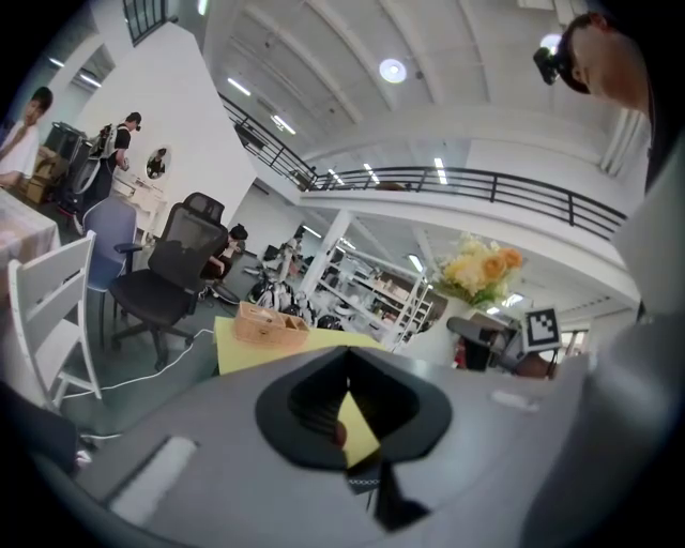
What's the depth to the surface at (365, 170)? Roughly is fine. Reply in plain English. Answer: The camera is separated from the surface at (365, 170) by 385 centimetres.
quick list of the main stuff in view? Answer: chairs, people, flowers, wooden box, yellow table, railing, ceiling lights, shelving, gripper
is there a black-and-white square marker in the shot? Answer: yes, on the right side
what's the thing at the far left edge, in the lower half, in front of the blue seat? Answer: It's a white chair with a slatted back.
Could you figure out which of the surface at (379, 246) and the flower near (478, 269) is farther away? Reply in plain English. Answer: Looking at the surface at (379, 246) and the flower near (478, 269), the one further back is the surface at (379, 246).
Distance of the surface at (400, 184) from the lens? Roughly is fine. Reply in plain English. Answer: The surface at (400, 184) is at a depth of 330 centimetres.
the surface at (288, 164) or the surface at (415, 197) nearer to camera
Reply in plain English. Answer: In the depth comparison of the surface at (288, 164) and the surface at (415, 197), the closer one is the surface at (415, 197).
